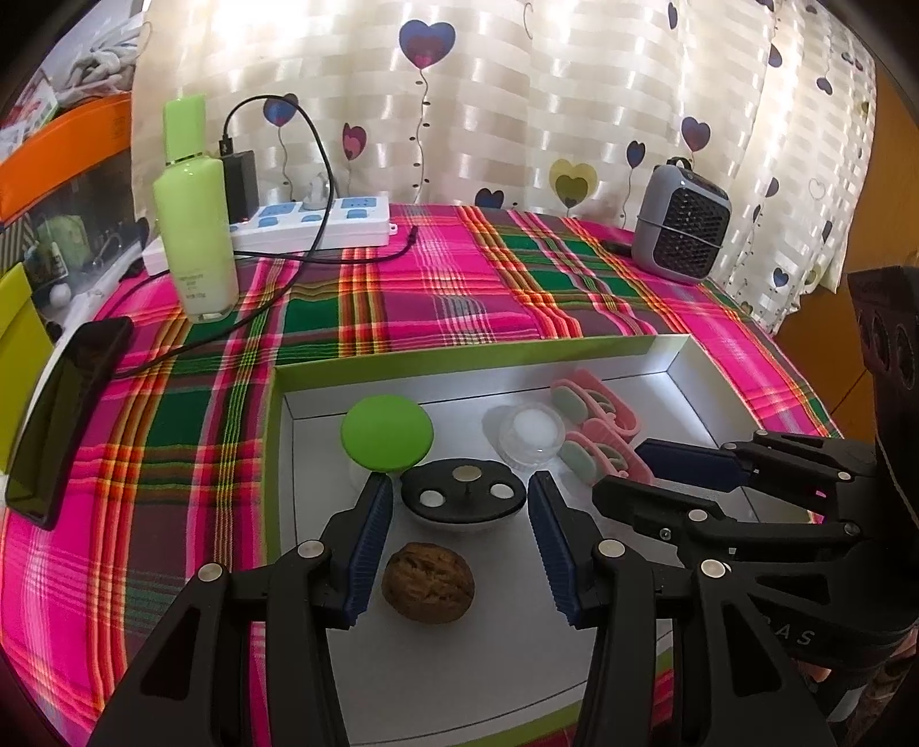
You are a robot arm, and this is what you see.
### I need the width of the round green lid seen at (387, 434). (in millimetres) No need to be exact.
~33 mm

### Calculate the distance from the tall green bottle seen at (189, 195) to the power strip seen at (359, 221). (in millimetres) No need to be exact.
~154 mm

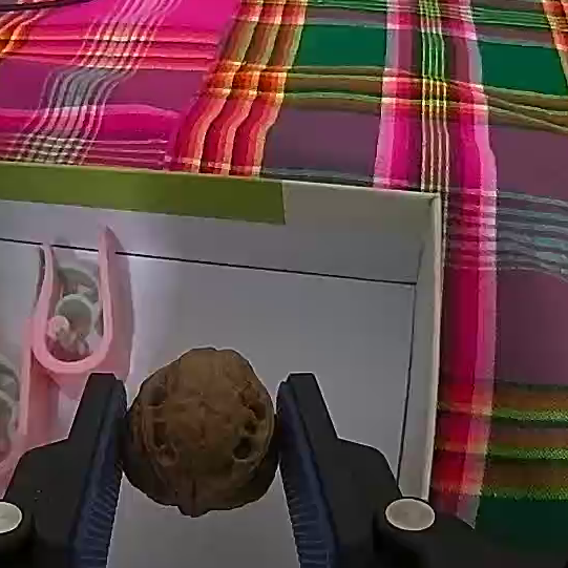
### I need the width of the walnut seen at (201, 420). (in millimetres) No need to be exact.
~24 mm

